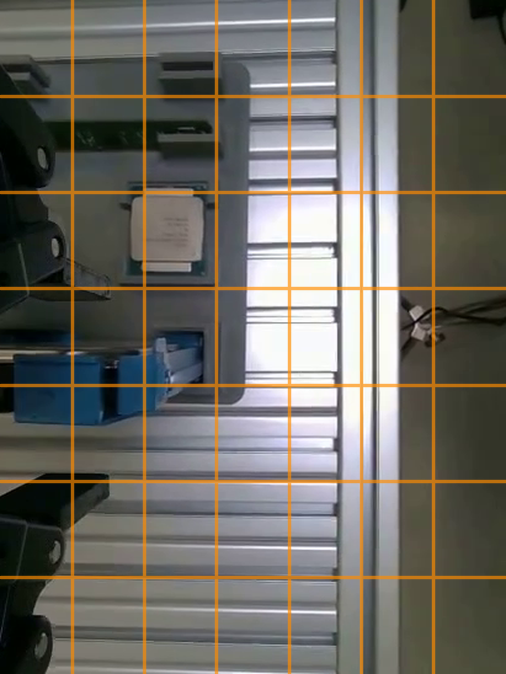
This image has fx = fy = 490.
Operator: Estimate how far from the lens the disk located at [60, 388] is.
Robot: Around 13.6 cm
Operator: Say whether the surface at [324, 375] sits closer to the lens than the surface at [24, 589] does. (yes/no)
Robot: No
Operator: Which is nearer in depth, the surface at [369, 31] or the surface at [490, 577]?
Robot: The surface at [369, 31]
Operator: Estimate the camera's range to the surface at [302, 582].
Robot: Around 29.1 cm
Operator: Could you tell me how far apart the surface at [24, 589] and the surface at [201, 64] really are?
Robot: Around 26.7 cm
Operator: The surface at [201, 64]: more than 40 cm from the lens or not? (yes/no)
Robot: No
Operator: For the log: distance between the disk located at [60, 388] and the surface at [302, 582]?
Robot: Around 22.3 cm
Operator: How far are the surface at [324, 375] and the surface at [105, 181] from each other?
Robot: Around 17.7 cm
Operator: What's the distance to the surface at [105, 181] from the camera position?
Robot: Around 29.4 cm
